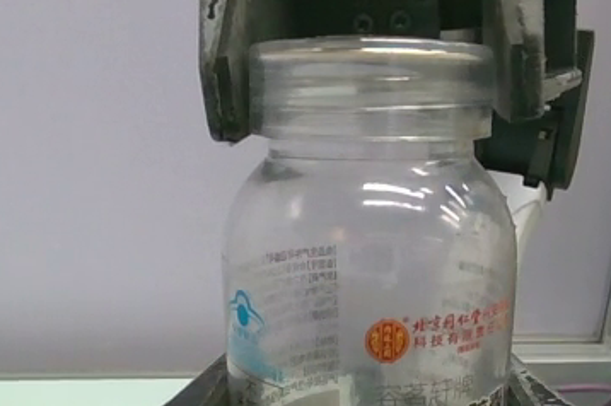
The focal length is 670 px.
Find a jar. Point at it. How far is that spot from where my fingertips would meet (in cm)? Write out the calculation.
Where the fingertips would meet: at (371, 347), depth ≈ 14.9 cm
Jar: at (371, 255), depth ≈ 10.3 cm
Ahead = object depth − fingertip depth = 10.3 − 14.9 = -4.6 cm
Right of the fingertips ≈ 0.1 cm
Down from the fingertips ≈ -2.0 cm
Total distance = √(ahead² + right² + down²) = √((-4.6)² + 0.1² + (-2.0)²) = 5.0 cm
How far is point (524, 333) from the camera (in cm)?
86.6
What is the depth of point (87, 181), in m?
0.745
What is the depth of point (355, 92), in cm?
10.2
